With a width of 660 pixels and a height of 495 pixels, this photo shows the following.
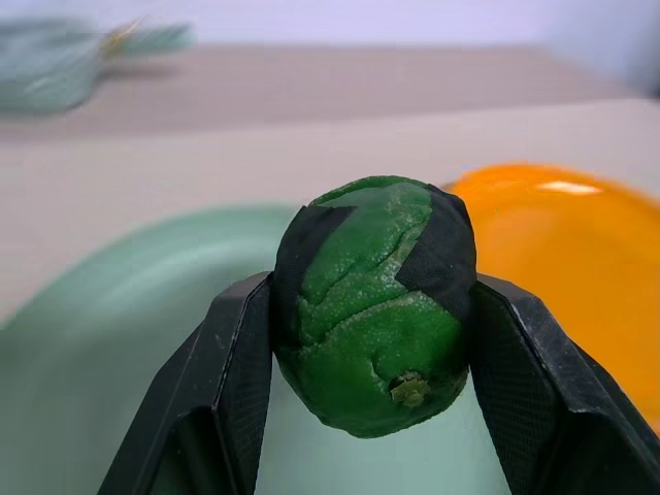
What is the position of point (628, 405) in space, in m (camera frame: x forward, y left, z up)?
(0.061, -0.045, -0.024)

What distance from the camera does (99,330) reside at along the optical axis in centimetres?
16.4

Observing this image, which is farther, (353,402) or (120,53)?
(120,53)

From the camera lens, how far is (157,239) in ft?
0.620

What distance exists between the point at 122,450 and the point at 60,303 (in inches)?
5.02

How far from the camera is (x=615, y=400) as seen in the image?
0.061m

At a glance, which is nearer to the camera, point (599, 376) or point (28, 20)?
point (599, 376)

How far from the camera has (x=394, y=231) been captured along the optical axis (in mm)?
83

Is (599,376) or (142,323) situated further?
(142,323)

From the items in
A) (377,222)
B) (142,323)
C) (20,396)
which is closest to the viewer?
(377,222)

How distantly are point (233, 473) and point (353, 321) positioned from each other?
32 millimetres

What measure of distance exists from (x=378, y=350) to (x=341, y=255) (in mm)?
20

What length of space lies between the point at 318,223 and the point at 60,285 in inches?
5.11

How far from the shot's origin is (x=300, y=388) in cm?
8.5

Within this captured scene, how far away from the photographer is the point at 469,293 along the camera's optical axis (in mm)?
85

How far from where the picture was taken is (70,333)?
158mm

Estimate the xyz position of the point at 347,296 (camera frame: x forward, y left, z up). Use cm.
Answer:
(7.9, -0.3, -0.9)

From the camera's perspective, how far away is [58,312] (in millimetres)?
158

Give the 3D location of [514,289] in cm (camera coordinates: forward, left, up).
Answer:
(8.2, -3.7, -0.8)

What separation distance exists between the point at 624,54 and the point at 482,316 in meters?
1.005

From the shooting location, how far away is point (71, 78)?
1.063 ft

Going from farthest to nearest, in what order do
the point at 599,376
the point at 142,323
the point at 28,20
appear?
the point at 28,20 > the point at 142,323 > the point at 599,376
